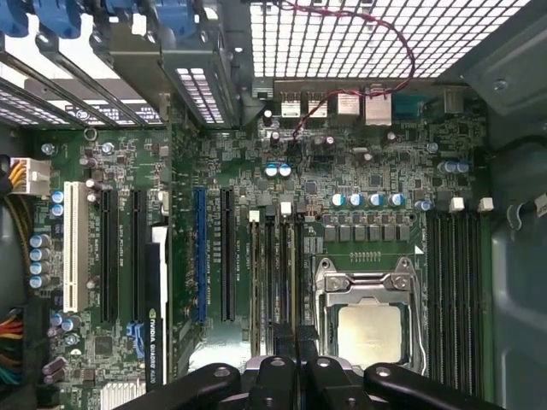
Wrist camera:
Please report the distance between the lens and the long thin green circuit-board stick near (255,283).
Approx. 23.4 cm
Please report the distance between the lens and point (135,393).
Approx. 22.5 cm
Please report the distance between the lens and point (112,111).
Approx. 20.2 cm
